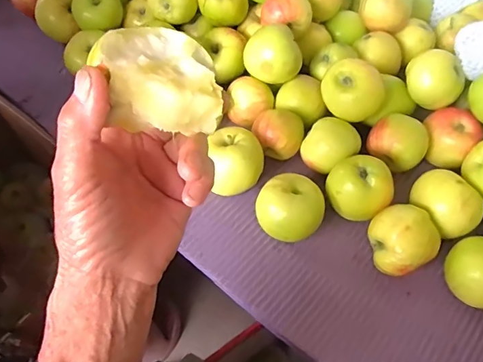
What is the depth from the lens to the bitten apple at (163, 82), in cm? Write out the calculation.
Opposite edges: (87, 65), (213, 65)
Actual size parallel to the image plane ≈ 6.3 cm
Apparent size = 213 - 87 = 126 px
Focal length ≈ 430 px
Depth = focal length * actual size / apparent size = 430 * 6.3 / 126 = 21.5 cm
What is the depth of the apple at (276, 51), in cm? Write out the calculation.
Opposite edges: (272, 24), (272, 86)
Actual size parallel to the image plane ≈ 6.8 cm
Apparent size = 86 - 24 = 62 px
Depth = focal length * actual size / apparent size = 430 * 6.8 / 62 = 47.2 cm
